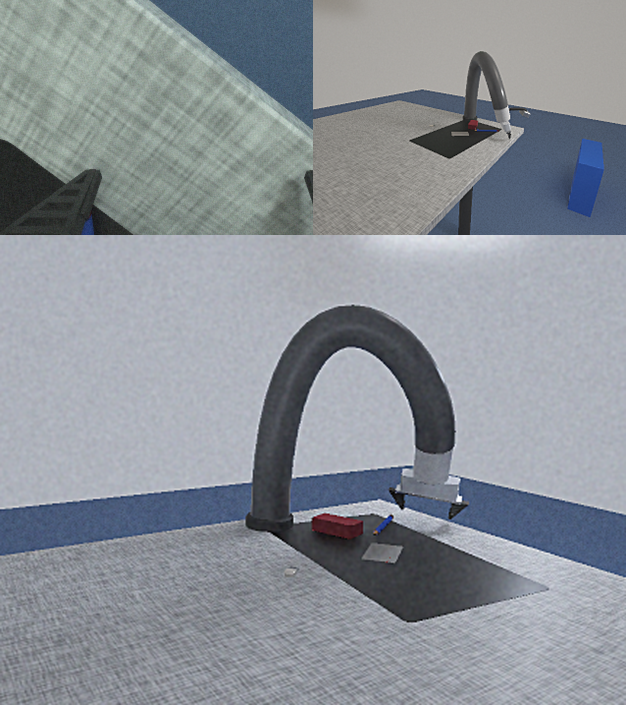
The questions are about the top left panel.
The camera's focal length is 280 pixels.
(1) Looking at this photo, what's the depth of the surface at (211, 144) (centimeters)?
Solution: approx. 12.8 cm
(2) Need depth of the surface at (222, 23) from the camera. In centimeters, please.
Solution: approx. 98.1 cm
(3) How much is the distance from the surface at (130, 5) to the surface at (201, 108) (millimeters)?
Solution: approx. 51 mm
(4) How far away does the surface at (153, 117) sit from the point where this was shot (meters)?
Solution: approx. 0.130 m
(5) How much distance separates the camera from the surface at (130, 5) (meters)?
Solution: approx. 0.114 m
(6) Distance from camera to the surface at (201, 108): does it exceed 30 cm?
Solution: no
